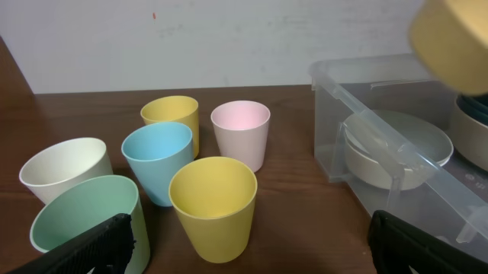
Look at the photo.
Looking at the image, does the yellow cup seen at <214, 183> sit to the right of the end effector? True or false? false
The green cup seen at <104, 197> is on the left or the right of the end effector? left
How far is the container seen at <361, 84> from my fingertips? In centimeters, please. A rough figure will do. 31 cm
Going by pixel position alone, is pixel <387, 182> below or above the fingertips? above
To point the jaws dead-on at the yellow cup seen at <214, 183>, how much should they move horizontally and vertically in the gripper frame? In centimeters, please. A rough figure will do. left by 3 cm; down by 8 cm
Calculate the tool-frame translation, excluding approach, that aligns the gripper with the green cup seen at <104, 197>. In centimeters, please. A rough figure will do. left by 13 cm; down by 8 cm
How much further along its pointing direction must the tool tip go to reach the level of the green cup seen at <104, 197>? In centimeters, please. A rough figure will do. 11 cm
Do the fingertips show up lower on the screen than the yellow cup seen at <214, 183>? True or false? true
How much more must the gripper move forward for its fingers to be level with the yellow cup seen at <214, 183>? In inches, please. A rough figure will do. 5 in
